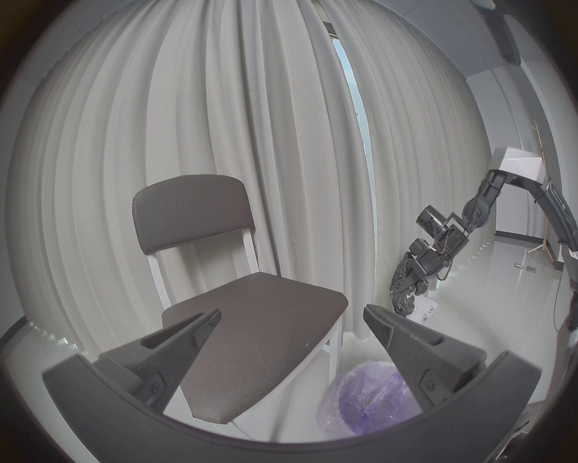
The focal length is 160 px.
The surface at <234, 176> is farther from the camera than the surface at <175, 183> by 0.152 m.
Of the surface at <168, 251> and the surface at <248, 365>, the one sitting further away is the surface at <168, 251>.
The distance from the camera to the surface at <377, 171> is 0.570 m.
